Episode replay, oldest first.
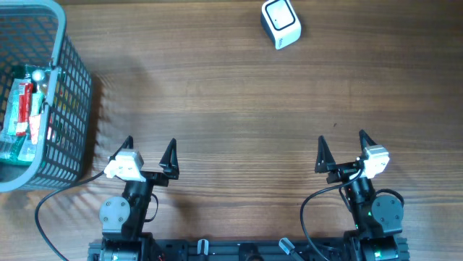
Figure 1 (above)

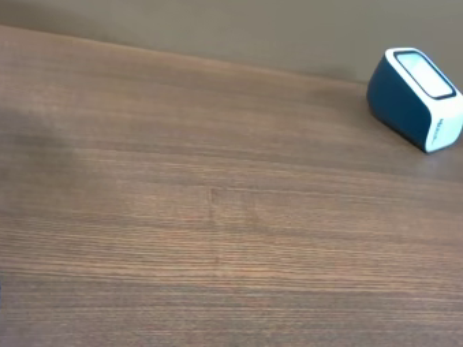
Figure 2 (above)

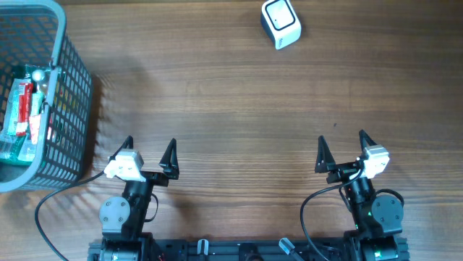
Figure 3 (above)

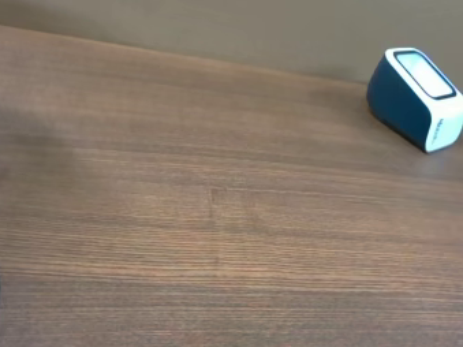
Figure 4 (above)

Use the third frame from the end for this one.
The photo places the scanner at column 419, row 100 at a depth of 527 millimeters.
